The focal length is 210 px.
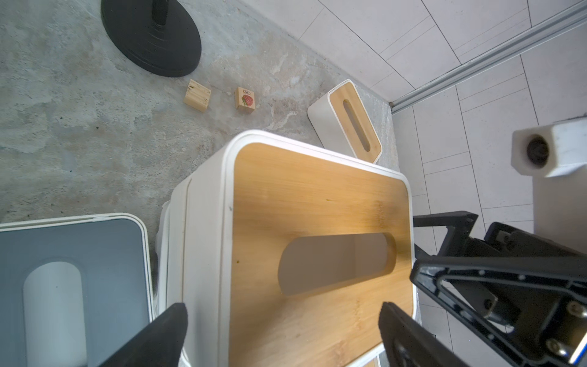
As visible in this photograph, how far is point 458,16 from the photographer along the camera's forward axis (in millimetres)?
455

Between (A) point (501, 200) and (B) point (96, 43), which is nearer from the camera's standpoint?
(B) point (96, 43)

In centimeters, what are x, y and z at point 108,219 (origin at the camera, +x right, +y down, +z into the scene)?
(-15.2, 2.1, 17.7)

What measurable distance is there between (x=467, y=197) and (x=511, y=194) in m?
0.09

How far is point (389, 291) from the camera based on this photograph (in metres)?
0.15

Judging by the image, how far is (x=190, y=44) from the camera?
292 mm

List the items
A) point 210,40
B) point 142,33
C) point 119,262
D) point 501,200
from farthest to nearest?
point 501,200
point 210,40
point 142,33
point 119,262

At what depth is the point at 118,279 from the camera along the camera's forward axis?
0.579 ft

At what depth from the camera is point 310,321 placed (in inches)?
3.94

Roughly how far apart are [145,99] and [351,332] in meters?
0.32

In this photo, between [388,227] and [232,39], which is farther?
[232,39]

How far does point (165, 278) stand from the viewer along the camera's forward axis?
0.545 feet

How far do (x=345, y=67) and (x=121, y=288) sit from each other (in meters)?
0.65

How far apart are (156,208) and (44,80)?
0.16 m

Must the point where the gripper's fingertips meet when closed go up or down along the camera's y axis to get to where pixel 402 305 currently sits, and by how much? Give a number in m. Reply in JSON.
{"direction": "down", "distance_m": 0.031}

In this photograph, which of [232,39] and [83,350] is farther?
[232,39]

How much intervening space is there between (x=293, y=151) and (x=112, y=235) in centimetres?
17.9

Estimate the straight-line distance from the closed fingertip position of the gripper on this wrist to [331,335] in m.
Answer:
0.03

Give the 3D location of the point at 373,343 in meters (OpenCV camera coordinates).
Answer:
(0.055, 0.088, 0.128)

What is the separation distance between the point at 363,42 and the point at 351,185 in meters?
0.53

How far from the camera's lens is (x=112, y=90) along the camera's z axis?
9.37 inches

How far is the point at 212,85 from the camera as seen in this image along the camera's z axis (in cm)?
31.5

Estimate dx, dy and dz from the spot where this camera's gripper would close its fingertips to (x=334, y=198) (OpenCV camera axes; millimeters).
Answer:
(29, -47, 25)

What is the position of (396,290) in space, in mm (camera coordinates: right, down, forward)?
(83, 68, 152)

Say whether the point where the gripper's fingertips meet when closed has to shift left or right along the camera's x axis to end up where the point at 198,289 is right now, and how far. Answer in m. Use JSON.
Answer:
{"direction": "left", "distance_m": 0.039}

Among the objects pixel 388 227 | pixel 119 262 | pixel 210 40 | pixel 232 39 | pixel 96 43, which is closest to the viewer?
pixel 388 227

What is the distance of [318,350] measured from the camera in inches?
4.00
